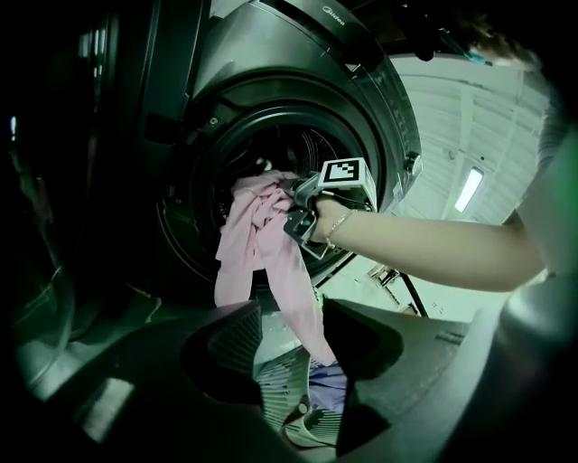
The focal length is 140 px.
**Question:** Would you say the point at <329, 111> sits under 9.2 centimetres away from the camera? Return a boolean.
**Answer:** false

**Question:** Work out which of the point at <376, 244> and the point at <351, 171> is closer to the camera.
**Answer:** the point at <376, 244>

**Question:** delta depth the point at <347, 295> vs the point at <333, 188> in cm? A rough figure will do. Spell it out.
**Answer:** one hundred seventy-two centimetres

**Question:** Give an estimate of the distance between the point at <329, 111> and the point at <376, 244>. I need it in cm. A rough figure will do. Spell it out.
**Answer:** twenty-one centimetres

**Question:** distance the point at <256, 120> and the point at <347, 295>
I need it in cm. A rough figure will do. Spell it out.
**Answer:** two hundred twenty-eight centimetres

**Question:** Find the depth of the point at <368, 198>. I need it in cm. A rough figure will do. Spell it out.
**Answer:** eighteen centimetres

